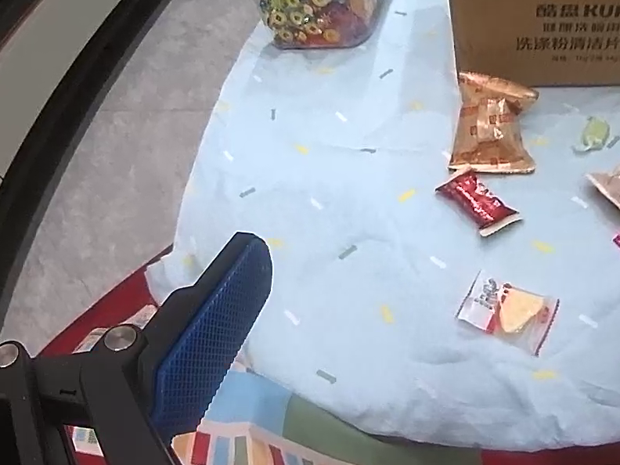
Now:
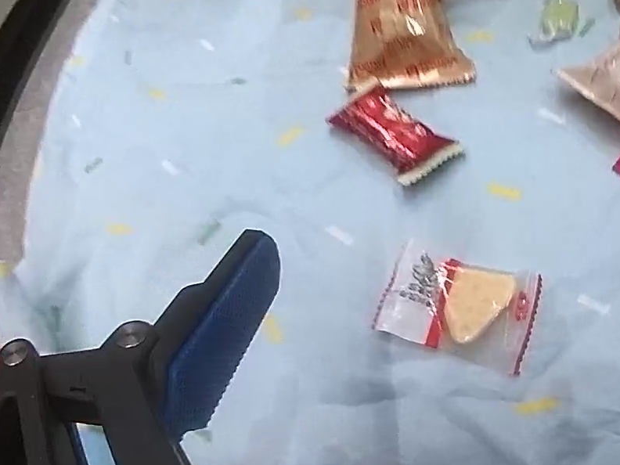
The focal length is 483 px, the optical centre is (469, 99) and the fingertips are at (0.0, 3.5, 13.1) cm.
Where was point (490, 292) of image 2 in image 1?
[527, 305]
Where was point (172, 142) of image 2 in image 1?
[316, 186]
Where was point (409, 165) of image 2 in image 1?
[488, 224]
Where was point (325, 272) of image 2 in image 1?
[426, 283]
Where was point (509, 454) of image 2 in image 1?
[524, 401]
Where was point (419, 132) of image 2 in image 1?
[495, 204]
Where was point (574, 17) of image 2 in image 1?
[605, 135]
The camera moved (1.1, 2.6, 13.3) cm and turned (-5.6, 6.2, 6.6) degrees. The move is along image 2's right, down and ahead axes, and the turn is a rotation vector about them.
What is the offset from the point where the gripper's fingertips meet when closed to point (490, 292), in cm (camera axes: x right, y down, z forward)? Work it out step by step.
Match in image 1: (527, 305)
Lens distortion: too large to triangulate
Depth by eye ≈ 18.0 cm
Right of the camera ≈ 0.9 cm
Down from the camera ≈ 7.6 cm
From the fingertips = (right, down, depth) - fingertips = (0.9, 7.6, 18.0) - (0.0, 3.5, 13.1) = (0.9, 4.1, 4.9) cm
Would the fingertips close on that exact spot? no
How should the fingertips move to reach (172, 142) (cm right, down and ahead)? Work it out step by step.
Match in image 1: (316, 186)
Lens distortion: too large to triangulate
Depth by eye ≈ 23.8 cm
Right of the camera ≈ -17.0 cm
Down from the camera ≈ 2.5 cm
From the fingertips = (right, down, depth) - fingertips = (-17.0, 2.5, 23.8) - (0.0, 3.5, 13.1) = (-17.0, -1.0, 10.7) cm
Would the fingertips close on that exact spot? no
